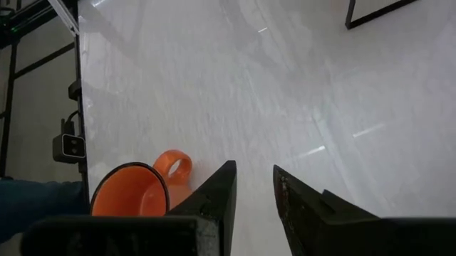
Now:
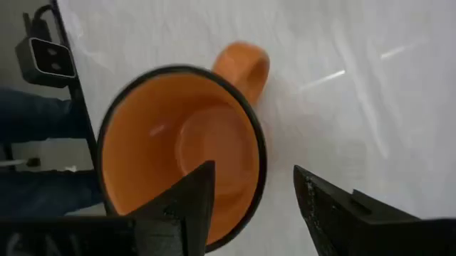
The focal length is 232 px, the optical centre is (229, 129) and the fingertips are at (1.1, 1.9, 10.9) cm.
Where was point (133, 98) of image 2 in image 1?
[113, 178]
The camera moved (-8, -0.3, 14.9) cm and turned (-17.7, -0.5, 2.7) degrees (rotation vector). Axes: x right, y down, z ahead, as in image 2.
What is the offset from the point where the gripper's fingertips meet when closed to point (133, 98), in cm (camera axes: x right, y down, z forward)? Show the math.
Same point in image 1: (113, 178)
Lens distortion: small
Without the rotation = (113, 178) rotated by (17.7, 0.5, -2.7) degrees = (119, 111)
Parallax in x = 119 − 133 = -14 px
Pixels from centre = 119 − 229 = -110 px
Depth = (focal length × move right − pixels from centre × move ahead) / parallax = (232 × (-8) − (-110) × 14.9) / (-14) = (-1856 − (-1639)) / (-14) = -217 / (-14) = 15.5 cm
Right of the camera = (x − centre x) × depth / focal length = (133 − 229) × 15.5 / 232 = -6.4 cm
Down from the camera = (y − centre y) × depth / focal length = (98 − 129) × 15.5 / 232 = -2.1 cm
Offset = (right, down, depth) − fingertips = (-6.4, -2.1, 15.5) − (1.1, 1.9, 10.9) = (-7.5, -4.0, 4.6) cm
Would the fingertips close on that exact spot? no
